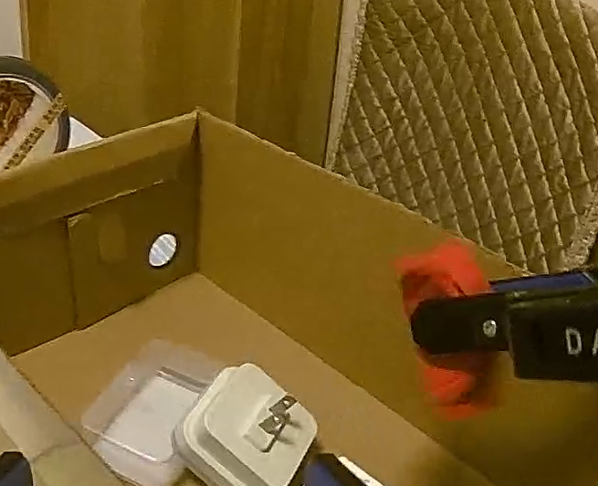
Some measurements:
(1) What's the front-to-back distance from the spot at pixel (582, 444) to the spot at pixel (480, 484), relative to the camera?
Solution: about 2.1 inches
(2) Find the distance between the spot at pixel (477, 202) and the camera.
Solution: about 33.1 inches
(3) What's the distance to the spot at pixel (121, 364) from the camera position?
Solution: about 16.3 inches
